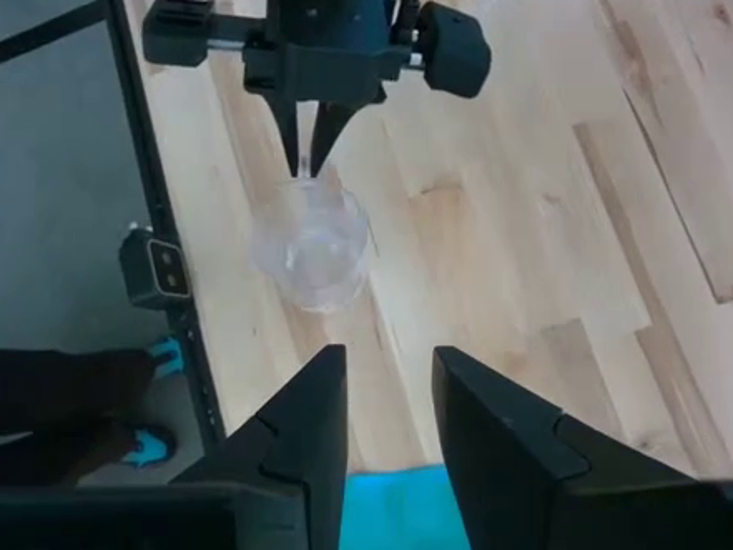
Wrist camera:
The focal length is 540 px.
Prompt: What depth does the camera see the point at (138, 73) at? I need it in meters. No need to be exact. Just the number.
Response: 0.47

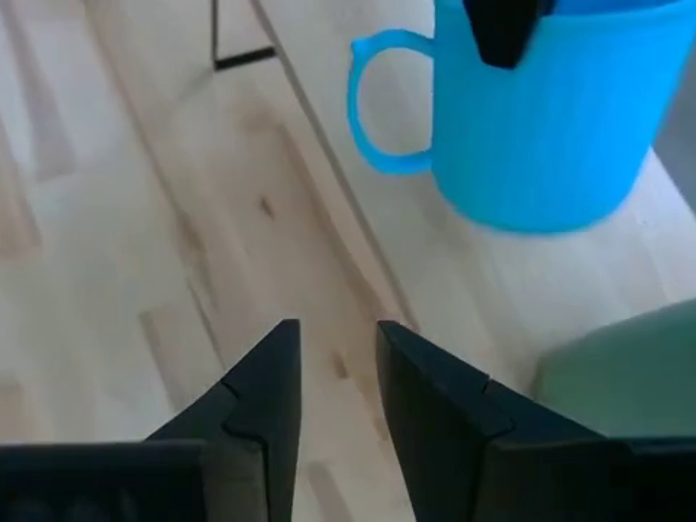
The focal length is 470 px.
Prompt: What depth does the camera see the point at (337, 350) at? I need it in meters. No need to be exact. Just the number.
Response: 0.38

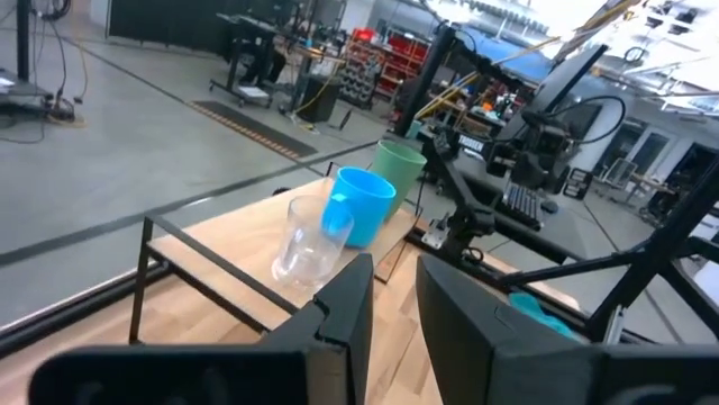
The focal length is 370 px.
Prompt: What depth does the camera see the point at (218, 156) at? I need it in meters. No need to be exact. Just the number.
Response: 2.83

